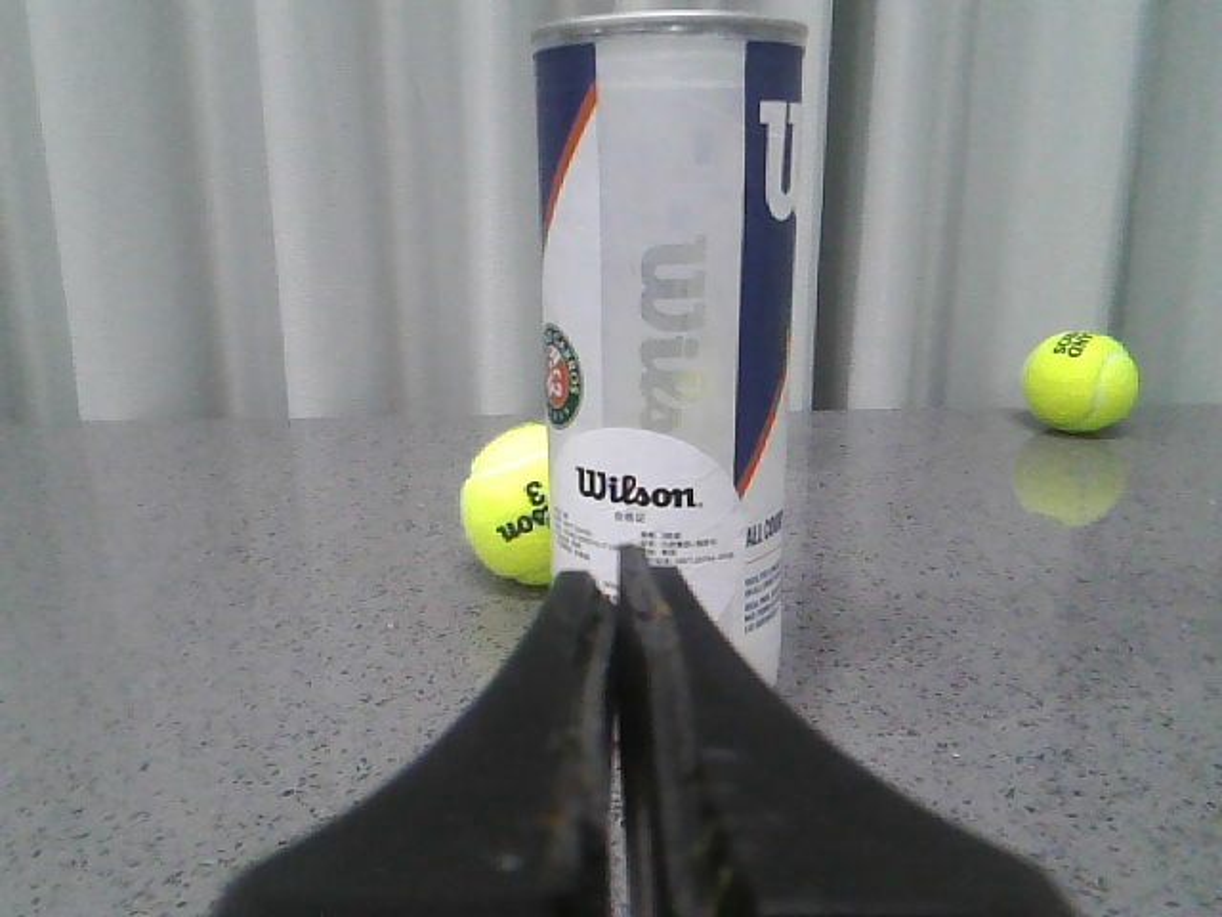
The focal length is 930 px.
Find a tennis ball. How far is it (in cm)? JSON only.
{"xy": [1079, 377], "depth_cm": 58.5}
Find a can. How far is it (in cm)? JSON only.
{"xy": [669, 109], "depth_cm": 23.3}
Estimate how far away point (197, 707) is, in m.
0.314
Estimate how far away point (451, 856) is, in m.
0.059
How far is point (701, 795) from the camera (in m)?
0.069
